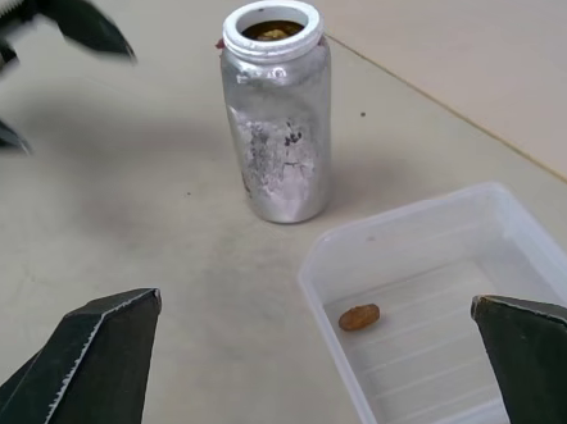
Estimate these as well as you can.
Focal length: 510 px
Q: Could you tell me whether the jar would fit into a gap 2 centimeters wide? (Y/N)
A: N
Q: Please report the distance between the lens and the jar.
A: approximately 23.4 centimeters
Q: What is the true length of the jar, not its size in pixels?
A: approximately 11.1 centimeters
